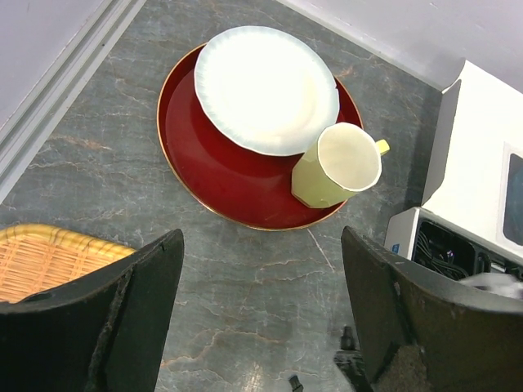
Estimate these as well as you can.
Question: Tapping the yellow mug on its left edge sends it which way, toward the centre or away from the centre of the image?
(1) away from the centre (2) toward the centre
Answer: (1)

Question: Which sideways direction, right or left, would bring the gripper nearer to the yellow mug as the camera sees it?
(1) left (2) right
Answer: (2)

